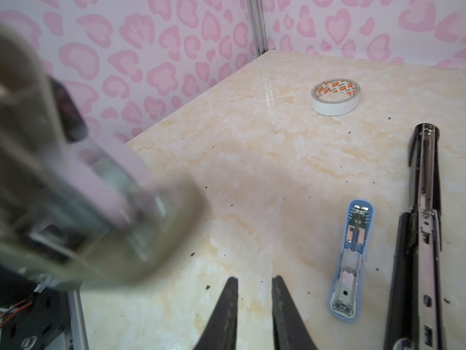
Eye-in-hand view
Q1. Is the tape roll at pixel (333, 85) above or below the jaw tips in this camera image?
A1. The tape roll at pixel (333, 85) appears above the jaw tips in the camera image.

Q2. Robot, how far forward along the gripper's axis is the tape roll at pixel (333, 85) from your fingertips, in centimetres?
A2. Still 39.1 centimetres.

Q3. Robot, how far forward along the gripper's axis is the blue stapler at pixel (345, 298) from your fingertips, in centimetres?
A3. Still 5.4 centimetres.

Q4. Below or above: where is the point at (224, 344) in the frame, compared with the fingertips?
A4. In the frame, the point at (224, 344) is below the fingertips.

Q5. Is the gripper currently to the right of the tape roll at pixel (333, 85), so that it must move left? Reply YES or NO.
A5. NO

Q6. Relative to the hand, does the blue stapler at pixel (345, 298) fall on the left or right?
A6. I'm going with right.

